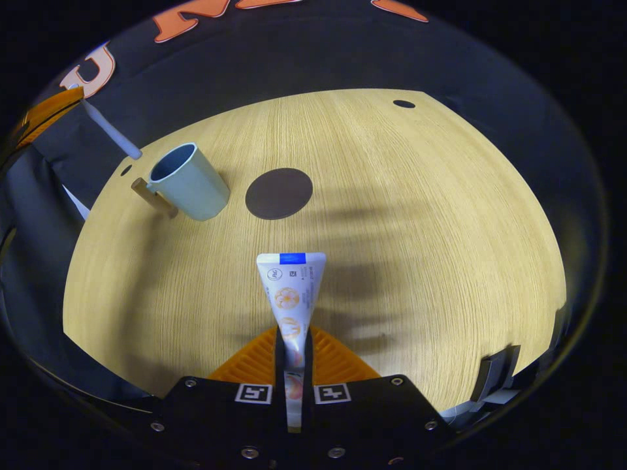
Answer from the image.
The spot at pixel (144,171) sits 387 mm from the camera.
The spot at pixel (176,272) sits 222 mm from the camera.
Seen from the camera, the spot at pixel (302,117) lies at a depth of 359 mm.
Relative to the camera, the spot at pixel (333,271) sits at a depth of 198 mm.
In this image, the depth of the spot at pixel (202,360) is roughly 162 mm.
